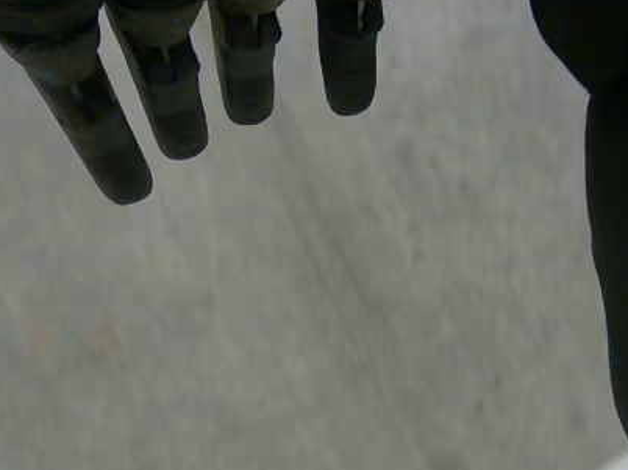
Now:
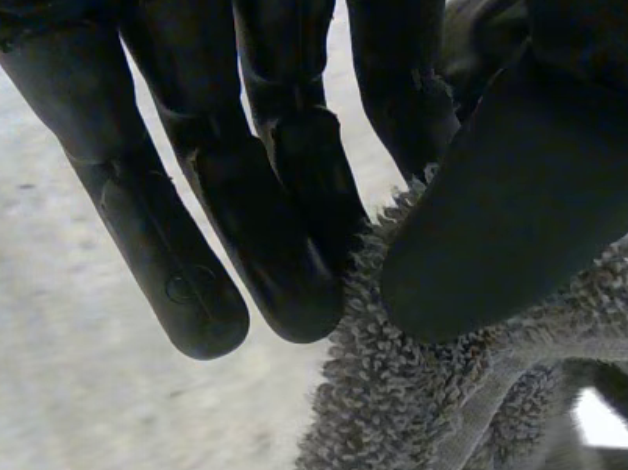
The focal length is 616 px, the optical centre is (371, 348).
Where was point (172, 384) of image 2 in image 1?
[496, 372]
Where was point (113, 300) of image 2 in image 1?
[441, 300]
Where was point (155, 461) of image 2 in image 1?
[487, 442]
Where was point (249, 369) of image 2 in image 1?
[560, 353]
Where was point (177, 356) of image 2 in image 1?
[497, 346]
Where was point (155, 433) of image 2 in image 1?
[485, 417]
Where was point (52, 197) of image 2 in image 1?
[386, 215]
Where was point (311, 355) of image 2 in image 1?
hidden
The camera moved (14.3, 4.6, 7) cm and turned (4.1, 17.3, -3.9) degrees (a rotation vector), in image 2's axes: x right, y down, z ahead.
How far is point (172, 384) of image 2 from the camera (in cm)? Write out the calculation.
In image 1: (496, 372)
Lens distortion: small
Without the rotation = (496, 372) rotated by (-4.1, -17.3, 3.9) degrees = (305, 418)
Shift in x = 305 - 172 = 133 px
Pixels from centre = 305 - 371 = -66 px
Depth = (focal length * move right - pixels from centre * move ahead) / shift = (616 * 14.3 - (-66) * 7) / 133 = (8808.8 - (-462)) / 133 = 9270.8 / 133 = 69.7 cm
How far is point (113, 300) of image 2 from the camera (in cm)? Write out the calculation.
In image 1: (441, 300)
Lens distortion: small
Without the rotation = (441, 300) rotated by (-4.1, -17.3, 3.9) degrees = (255, 343)
Shift in x = 255 - 113 = 142 px
Pixels from centre = 255 - 371 = -116 px
Depth = (focal length * move right - pixels from centre * move ahead) / shift = (616 * 14.3 - (-116) * 7) / 142 = (8808.8 - (-812)) / 142 = 9620.8 / 142 = 67.8 cm
